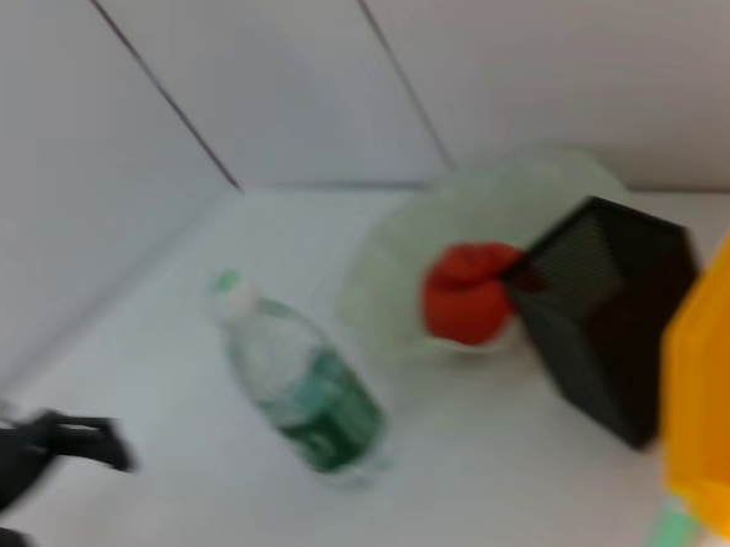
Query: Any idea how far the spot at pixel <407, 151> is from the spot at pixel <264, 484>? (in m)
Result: 0.356
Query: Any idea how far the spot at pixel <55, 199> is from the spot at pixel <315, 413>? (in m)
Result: 0.600
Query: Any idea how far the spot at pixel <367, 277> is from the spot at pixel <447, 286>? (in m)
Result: 0.093
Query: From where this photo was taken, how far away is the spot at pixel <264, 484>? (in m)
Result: 0.552
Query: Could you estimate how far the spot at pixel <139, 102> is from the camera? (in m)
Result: 0.956
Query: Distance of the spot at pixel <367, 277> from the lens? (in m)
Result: 0.602
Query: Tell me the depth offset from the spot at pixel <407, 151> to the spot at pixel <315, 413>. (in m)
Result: -0.300
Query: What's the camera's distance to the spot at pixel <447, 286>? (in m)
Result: 0.528
